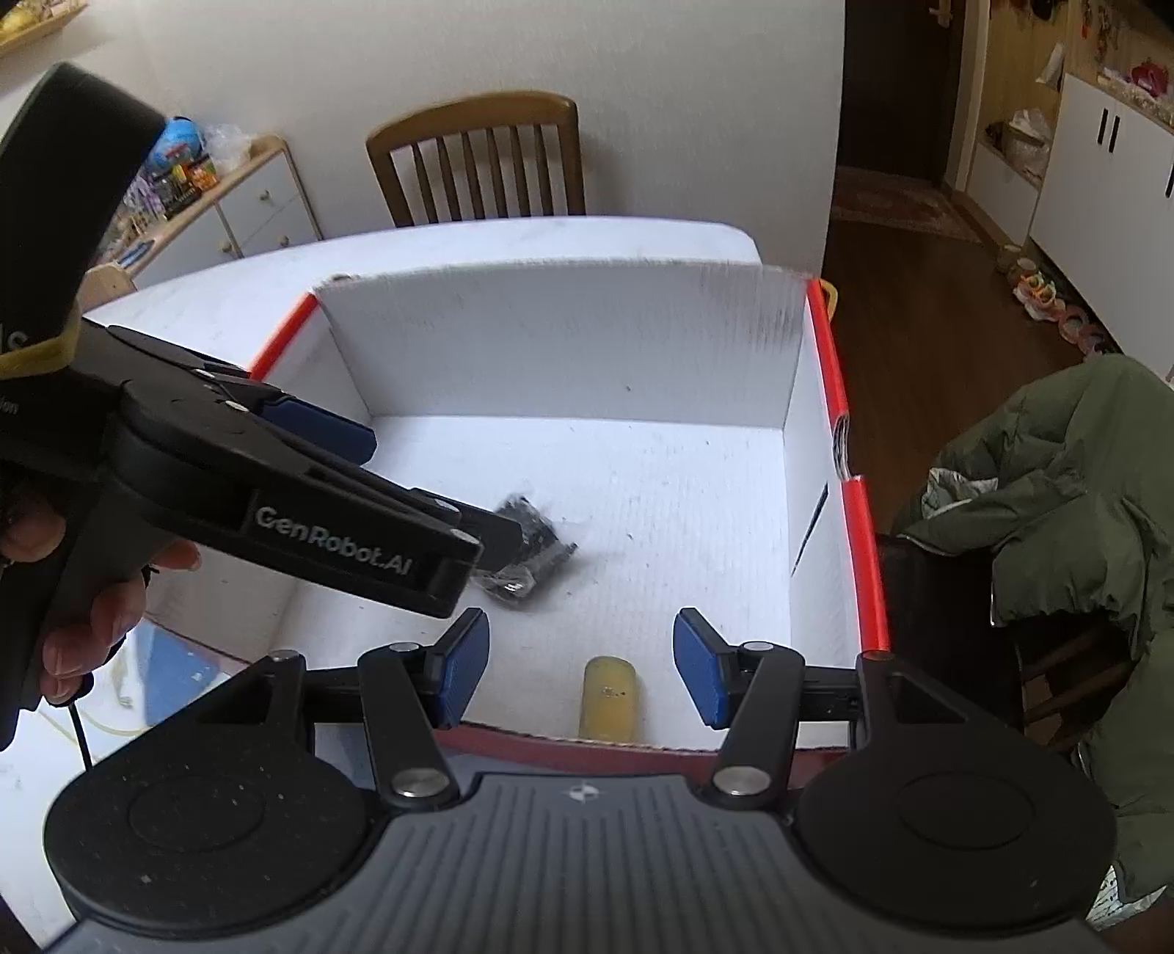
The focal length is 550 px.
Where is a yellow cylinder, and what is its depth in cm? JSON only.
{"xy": [610, 698], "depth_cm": 21.3}
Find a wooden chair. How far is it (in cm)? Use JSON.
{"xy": [478, 155], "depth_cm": 100.5}
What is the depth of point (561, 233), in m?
0.49
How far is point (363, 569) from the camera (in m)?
0.10
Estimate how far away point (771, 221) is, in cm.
111.9
